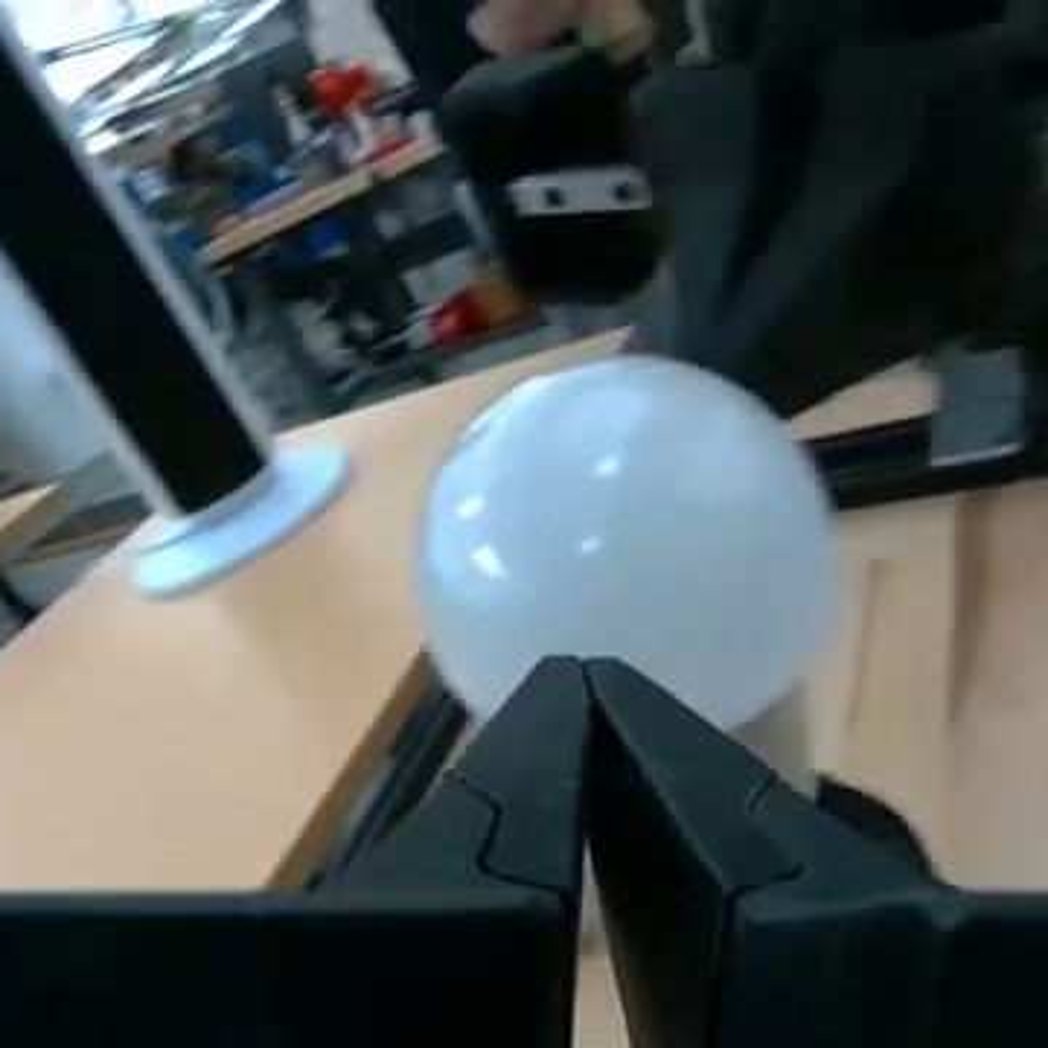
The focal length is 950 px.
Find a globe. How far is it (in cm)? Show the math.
Pixel: (627, 569)
Opposite edges: (425, 510), (833, 594)
Size in pixels = sqrt((833 - 425)^2 + (594 - 510)^2) = 417 px
Physical size ≈ 5.6 cm
Distance = focal length * physical size / size in pixels = 950 * 5.6 / 417 = 12.8 cm
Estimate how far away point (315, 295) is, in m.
3.299
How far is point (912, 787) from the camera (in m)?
0.413
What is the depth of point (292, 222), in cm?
266.5
